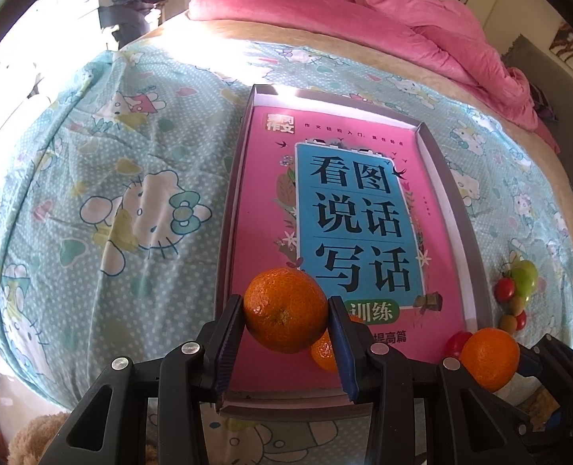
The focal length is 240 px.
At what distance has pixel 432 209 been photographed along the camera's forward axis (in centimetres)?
23.1

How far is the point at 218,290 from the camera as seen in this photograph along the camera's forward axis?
138mm

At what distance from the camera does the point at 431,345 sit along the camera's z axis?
163 mm

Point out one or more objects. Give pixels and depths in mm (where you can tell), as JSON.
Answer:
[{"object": "orange mandarin", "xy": [285, 310], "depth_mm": 99}, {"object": "shallow tray", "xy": [457, 221], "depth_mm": 210}, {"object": "pink book", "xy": [261, 205], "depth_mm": 198}, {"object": "pink quilt", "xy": [412, 27]}]

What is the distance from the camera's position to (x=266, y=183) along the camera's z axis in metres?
0.209

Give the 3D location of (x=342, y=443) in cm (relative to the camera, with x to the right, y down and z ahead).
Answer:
(4.2, 15.9, 13.0)

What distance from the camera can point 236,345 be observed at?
9.2 centimetres

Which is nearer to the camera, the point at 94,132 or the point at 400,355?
the point at 400,355

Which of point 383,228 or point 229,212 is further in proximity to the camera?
point 383,228

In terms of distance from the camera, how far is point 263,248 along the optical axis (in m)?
0.182

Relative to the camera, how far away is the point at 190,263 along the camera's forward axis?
0.166 metres

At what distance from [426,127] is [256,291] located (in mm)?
298

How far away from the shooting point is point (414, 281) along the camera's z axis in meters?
0.187

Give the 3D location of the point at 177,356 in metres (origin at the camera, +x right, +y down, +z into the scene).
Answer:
(-0.037, 0.042, 0.069)

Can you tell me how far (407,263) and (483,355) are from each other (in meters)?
0.110

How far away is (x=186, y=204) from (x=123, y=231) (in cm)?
5.9

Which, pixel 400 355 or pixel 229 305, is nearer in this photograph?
pixel 400 355

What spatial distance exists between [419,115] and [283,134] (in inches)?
10.82
